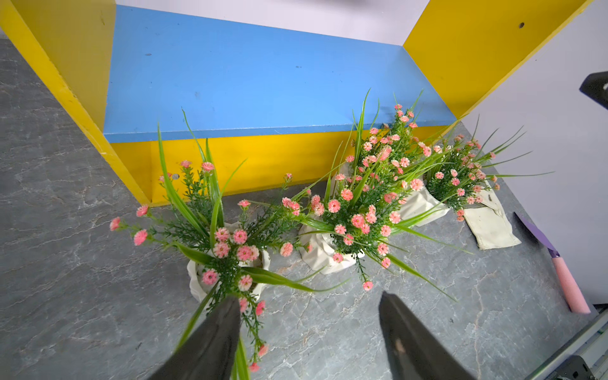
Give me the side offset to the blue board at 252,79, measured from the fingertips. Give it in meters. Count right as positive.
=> -0.070
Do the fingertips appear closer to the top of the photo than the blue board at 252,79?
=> no
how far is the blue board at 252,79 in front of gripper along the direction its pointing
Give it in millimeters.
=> 241
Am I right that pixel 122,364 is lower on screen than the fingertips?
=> yes
